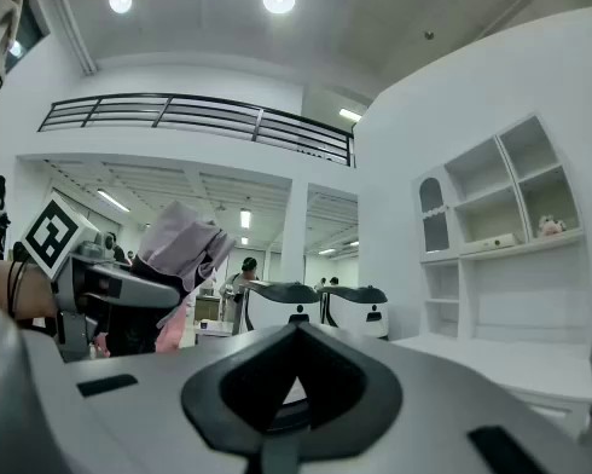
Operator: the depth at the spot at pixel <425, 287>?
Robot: 1.06 m
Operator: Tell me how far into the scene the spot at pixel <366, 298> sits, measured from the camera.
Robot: 1.38 m
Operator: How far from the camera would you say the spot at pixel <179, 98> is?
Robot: 2.12 m
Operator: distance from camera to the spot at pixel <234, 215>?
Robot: 4.17 m
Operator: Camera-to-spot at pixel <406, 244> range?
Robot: 1.56 m
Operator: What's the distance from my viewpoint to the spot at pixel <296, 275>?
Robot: 2.02 m
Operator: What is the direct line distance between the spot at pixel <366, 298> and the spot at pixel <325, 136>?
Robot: 2.51 m
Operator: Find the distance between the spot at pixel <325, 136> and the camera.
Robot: 2.71 m
